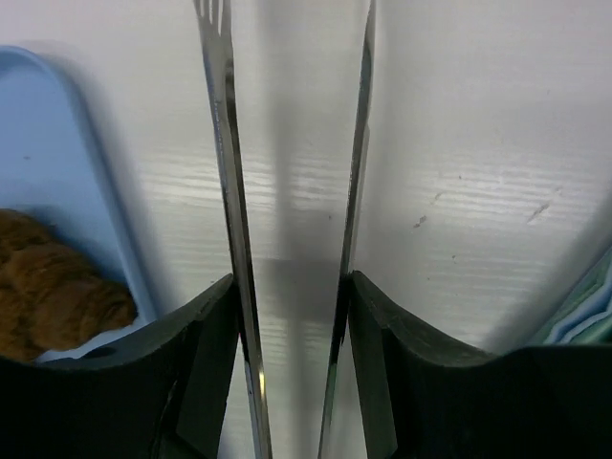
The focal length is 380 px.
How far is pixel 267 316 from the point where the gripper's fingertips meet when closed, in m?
0.029

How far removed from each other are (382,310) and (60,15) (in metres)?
0.187

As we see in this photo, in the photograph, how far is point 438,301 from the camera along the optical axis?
154 millimetres

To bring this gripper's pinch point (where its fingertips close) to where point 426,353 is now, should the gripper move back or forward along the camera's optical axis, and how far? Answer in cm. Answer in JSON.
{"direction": "back", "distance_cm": 7.7}

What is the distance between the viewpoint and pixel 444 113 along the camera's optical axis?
0.473ft

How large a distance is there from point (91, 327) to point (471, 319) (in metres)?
0.155

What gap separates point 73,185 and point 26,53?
5.8 centimetres

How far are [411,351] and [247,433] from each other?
0.137 meters

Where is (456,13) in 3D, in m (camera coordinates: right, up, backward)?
(0.055, 0.081, -0.139)

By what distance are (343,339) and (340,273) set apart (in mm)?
29

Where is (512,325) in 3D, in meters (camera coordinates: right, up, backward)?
(0.082, -0.037, -0.150)

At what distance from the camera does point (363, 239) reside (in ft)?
0.513

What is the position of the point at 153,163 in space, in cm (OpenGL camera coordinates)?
(-6.9, 3.0, -16.8)

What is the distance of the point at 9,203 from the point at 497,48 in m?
0.227

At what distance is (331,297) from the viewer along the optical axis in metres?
0.162

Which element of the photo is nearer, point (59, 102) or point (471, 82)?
point (471, 82)

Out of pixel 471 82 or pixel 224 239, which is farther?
pixel 224 239

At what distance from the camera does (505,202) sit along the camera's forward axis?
14.5cm

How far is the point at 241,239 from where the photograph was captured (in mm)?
161

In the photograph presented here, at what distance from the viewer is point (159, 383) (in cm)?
6.7

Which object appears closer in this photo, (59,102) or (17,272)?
(17,272)

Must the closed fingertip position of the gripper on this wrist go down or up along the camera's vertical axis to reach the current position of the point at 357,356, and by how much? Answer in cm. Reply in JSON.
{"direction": "down", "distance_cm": 2.1}

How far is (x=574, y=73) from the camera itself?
0.442ft

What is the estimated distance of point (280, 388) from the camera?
0.172 metres

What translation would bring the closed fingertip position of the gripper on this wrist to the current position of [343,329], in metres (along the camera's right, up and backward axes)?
(0.021, -0.023, -0.014)
